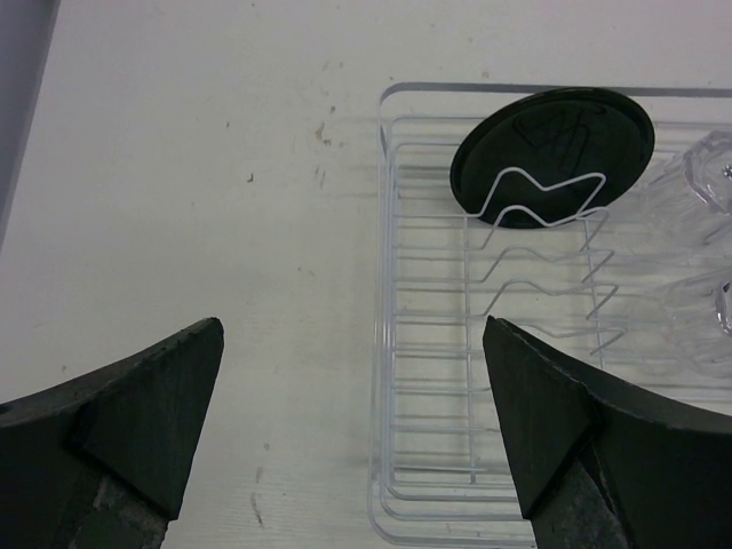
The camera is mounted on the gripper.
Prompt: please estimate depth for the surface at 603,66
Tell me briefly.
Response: The camera is 46.3cm from the surface at 603,66.

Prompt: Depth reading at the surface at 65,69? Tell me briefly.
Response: Its depth is about 46.2cm.

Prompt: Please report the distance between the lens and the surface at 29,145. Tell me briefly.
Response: Depth: 43.9cm.

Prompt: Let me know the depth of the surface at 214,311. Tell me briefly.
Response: 39.5cm.

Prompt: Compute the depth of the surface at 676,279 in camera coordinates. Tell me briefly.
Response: I'd say 40.2cm.

